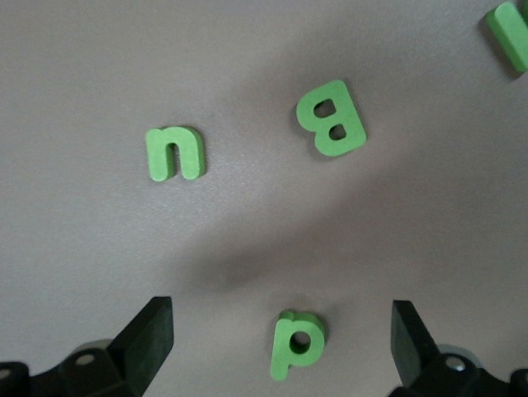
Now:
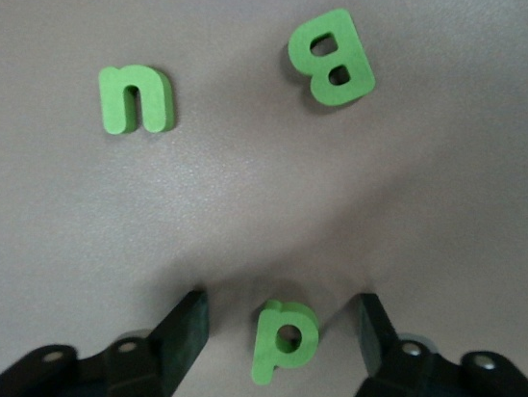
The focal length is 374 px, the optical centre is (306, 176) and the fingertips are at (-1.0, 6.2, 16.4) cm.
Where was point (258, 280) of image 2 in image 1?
[274, 294]
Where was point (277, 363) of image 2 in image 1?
[291, 363]
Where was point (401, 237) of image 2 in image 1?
[391, 259]
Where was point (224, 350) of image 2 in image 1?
[246, 352]
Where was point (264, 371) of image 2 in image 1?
[281, 369]
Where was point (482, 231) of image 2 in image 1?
[457, 253]
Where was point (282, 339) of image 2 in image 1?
[294, 343]
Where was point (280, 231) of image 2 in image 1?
[291, 255]
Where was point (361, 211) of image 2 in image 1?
[357, 238]
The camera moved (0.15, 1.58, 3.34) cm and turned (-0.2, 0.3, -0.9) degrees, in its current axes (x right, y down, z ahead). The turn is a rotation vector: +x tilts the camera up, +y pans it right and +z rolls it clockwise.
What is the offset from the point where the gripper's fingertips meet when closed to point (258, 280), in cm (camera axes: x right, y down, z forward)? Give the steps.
Match in image 1: (274, 294)
Lens distortion: small
Without the rotation = (274, 294) rotated by (0.2, -0.3, 0.9) degrees = (270, 292)
Shift in x = 270 - 258 = 12 px
Pixels from centre = 270 - 306 = -36 px
Depth = (focal length * move right - pixels from centre * move ahead) / shift = (374 * 0.15 - (-36) * 3.34) / 12 = (56.1 - (-120.24)) / 12 = 176.34 / 12 = 14.7 cm
Right of the camera = (x - centre x) * depth / focal length = (258 - 306) * 14.7 / 374 = -1.9 cm
Down from the camera = (y - centre y) * depth / focal length = (280 - 176) * 14.7 / 374 = 4.1 cm
From the fingertips = (right, down, depth) - fingertips = (-1.9, 4.1, 14.7) - (-1.0, 6.2, 16.4) = (-0.9, -2.1, -1.7) cm
If I closed now, would that point be between the fingertips? no
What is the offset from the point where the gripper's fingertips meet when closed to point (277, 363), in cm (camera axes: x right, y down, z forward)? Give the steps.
Match in image 1: (291, 363)
Lens distortion: small
Without the rotation = (291, 363) rotated by (0.2, -0.3, 0.9) degrees = (286, 361)
Shift in x = 286 - 277 = 9 px, too small to triangulate
Estimated depth: about 14.6 cm
Right of the camera = (x - centre x) * depth / focal length = (277 - 306) * 14.6 / 374 = -1.1 cm
Down from the camera = (y - centre y) * depth / focal length = (363 - 176) * 14.6 / 374 = 7.3 cm
From the fingertips = (right, down, depth) - fingertips = (-1.1, 7.3, 14.6) - (-1.0, 6.2, 16.4) = (-0.1, 1.1, -1.8) cm
If I closed now, would that point be between the fingertips? yes
